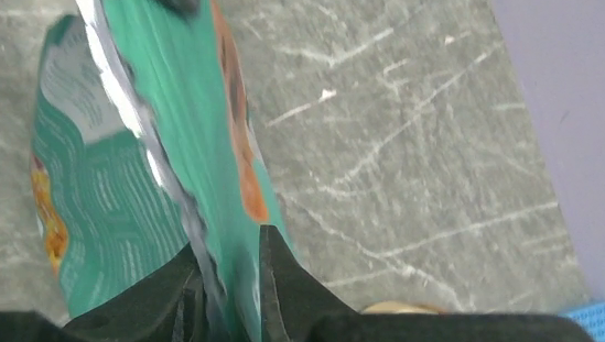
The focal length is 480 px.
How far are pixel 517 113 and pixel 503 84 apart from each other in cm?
4.7

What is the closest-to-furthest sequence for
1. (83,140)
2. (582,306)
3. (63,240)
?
(83,140), (63,240), (582,306)

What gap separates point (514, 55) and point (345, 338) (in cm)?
71.9

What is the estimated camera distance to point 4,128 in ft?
1.29

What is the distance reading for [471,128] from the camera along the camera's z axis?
2.098 ft

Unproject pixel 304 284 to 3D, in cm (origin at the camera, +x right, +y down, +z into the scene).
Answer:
(0.0, 2.2, 9.3)

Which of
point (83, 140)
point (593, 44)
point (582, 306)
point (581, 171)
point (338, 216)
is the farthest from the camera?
point (582, 306)

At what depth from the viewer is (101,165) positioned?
230mm

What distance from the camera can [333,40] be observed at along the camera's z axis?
0.55m

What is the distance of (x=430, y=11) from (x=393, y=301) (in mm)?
359

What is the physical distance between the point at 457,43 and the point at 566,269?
1.194 ft

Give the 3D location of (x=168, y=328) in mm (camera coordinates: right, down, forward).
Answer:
(-20, 23, 69)

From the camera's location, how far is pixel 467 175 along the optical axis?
25.02 inches

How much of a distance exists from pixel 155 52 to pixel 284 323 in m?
0.07

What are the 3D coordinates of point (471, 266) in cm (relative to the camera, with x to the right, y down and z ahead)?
(21.4, 12.3, 63.5)

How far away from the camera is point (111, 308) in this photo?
77mm

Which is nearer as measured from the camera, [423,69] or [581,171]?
[423,69]

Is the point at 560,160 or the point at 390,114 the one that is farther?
the point at 560,160

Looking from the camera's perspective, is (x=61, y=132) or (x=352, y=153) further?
(x=352, y=153)

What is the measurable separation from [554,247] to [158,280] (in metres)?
0.73

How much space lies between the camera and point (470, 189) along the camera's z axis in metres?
0.64

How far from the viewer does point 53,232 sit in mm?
284

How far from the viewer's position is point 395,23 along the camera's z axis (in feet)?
1.93
